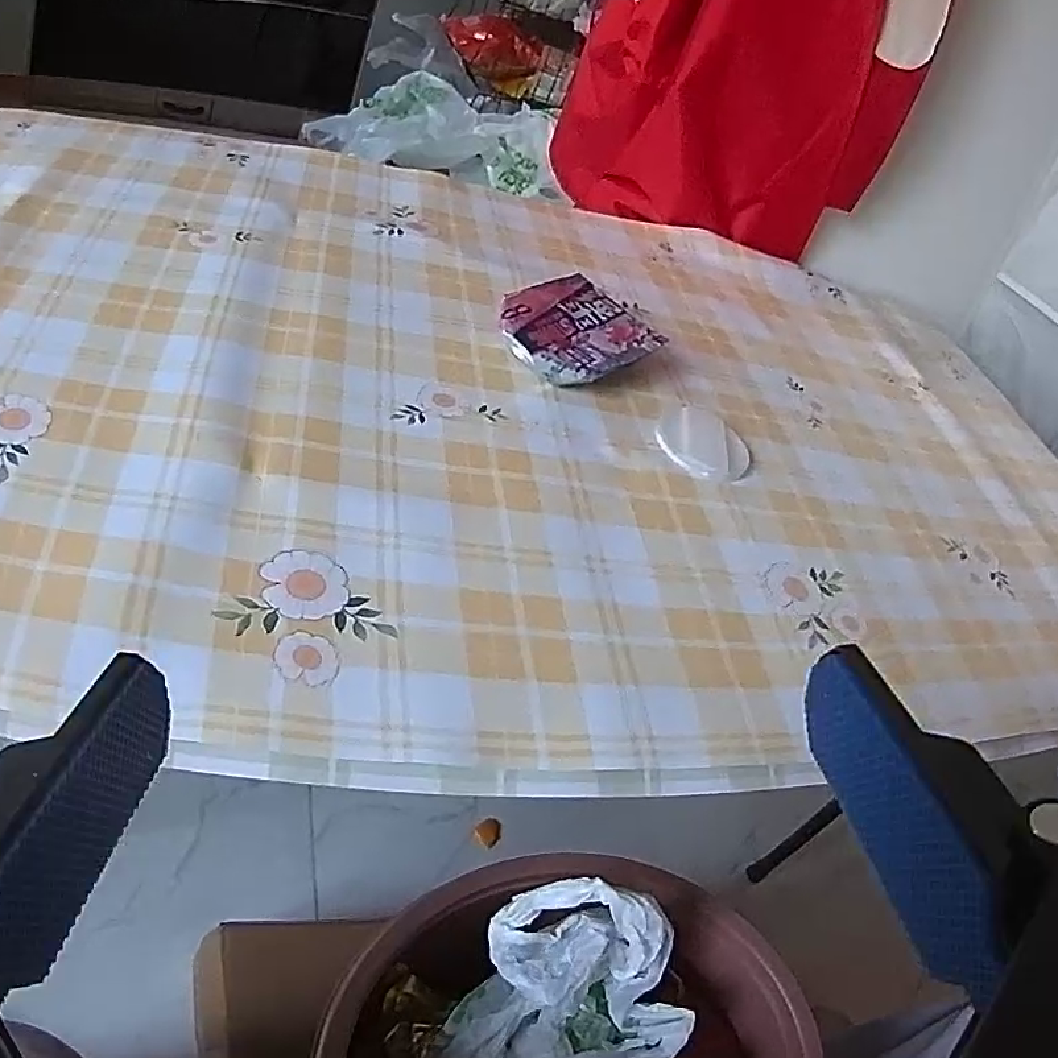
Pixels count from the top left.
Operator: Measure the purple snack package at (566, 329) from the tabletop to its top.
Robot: 28 mm
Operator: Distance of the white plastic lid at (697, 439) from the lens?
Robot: 502 mm
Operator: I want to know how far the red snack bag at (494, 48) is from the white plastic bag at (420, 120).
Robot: 272 mm
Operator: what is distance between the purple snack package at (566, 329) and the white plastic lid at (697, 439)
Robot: 112 mm
